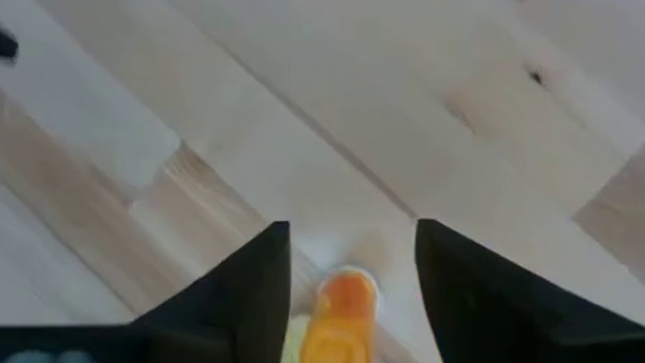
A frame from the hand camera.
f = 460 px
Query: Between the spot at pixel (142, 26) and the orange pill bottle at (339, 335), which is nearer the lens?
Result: orange pill bottle at (339, 335)
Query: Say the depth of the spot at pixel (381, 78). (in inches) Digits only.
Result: 7.6
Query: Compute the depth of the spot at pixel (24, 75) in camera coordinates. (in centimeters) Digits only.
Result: 21.6
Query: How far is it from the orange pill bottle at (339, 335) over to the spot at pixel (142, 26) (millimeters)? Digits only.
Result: 161
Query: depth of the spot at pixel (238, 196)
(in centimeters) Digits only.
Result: 20.6
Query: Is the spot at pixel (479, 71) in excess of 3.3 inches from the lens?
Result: Yes
